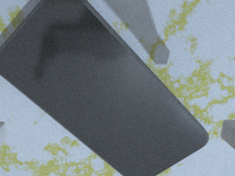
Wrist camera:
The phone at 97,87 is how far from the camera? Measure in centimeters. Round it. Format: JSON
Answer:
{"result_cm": 14}
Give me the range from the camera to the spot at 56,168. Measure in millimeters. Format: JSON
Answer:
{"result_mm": 176}
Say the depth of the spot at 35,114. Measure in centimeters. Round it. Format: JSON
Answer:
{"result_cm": 15}
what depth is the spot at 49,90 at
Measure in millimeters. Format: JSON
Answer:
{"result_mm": 135}
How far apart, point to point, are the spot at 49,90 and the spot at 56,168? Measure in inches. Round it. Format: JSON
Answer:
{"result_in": 3}
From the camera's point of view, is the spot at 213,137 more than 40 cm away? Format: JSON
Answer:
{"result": false}
